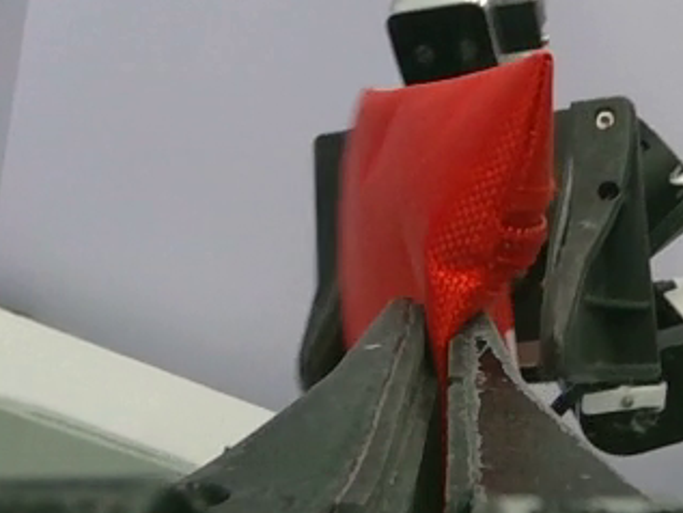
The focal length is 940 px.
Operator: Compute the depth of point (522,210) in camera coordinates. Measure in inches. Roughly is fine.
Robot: Its depth is about 5 in.
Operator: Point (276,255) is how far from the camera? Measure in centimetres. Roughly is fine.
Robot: It's about 94 cm away.
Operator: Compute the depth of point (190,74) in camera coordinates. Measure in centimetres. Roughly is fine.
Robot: 92 cm or so.
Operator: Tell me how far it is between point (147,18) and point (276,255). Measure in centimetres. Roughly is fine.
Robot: Approximately 26 cm.
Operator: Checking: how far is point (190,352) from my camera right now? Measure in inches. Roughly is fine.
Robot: 39 in or so.
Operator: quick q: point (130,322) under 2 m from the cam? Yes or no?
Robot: yes
